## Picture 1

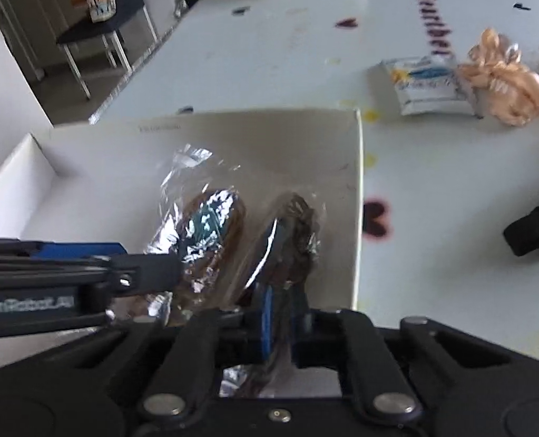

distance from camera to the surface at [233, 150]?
0.253 m
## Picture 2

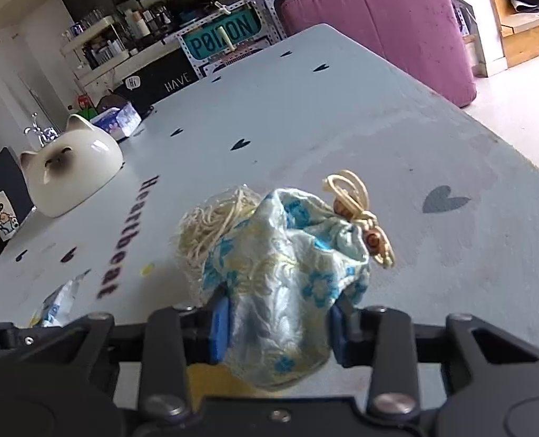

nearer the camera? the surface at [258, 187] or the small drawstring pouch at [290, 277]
the small drawstring pouch at [290, 277]
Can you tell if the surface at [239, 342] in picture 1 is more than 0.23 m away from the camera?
no
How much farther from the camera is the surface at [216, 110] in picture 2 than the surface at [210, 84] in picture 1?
0.243 m
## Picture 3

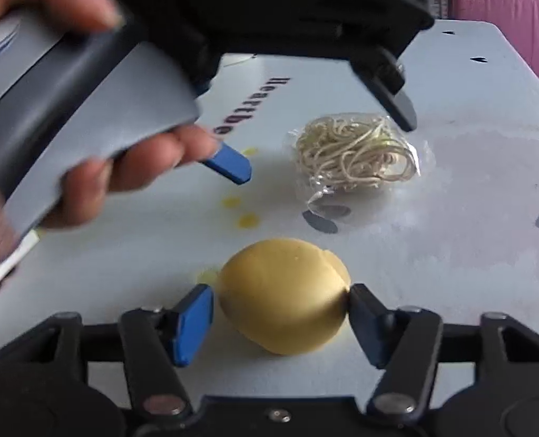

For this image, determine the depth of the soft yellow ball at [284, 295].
0.152 m
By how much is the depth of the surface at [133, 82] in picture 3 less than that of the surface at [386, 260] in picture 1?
0.094 m
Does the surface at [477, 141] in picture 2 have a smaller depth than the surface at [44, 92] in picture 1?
yes
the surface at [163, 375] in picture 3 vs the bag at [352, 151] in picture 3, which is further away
the bag at [352, 151] in picture 3
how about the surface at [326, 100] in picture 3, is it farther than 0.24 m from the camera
yes
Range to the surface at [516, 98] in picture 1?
0.239 m
